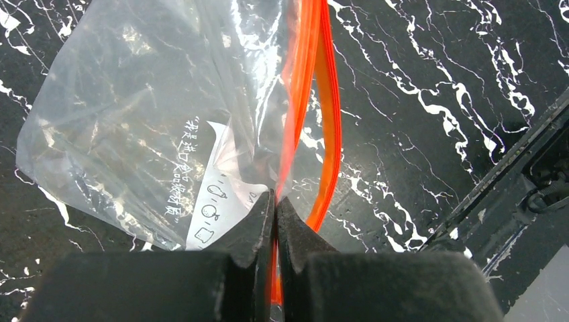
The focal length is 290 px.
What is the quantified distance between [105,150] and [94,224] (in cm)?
7.1

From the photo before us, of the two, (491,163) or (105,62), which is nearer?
(105,62)

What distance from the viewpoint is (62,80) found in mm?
276

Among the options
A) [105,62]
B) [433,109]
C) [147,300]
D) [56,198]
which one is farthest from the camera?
[433,109]

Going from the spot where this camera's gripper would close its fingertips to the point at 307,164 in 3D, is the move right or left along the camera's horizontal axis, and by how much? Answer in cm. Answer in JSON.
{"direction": "right", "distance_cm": 3.2}

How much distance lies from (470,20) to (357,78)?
18.2cm

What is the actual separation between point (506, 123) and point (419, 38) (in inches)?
6.21

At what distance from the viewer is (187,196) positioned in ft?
0.97

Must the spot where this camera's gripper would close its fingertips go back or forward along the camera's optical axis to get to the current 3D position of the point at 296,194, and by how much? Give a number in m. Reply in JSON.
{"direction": "forward", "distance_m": 0.159}

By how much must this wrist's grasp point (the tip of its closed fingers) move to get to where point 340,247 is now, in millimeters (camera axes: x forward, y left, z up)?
(163, -68, -71)

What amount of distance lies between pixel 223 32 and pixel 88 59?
13.7 centimetres

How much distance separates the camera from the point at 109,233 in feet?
0.89

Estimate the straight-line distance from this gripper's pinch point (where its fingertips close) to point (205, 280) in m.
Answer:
0.11

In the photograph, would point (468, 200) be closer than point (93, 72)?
No

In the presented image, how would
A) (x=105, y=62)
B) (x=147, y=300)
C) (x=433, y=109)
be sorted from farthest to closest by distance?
(x=433, y=109), (x=105, y=62), (x=147, y=300)

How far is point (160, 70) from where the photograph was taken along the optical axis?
298 millimetres

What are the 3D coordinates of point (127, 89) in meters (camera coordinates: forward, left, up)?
(0.290, 0.153, 0.075)

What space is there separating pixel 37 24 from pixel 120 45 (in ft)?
0.24

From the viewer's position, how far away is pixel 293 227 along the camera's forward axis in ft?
0.32

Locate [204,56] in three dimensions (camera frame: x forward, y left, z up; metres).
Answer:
(0.306, 0.079, 0.114)

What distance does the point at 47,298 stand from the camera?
0.100ft

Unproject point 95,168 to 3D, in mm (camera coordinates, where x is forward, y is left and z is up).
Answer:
(279, 178, -4)

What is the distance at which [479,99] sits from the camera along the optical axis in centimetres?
36.0

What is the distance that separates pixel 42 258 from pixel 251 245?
0.917 feet

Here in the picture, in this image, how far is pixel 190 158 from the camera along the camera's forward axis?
299 mm

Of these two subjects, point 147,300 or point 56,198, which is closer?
point 147,300

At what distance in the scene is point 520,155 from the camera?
0.36 metres
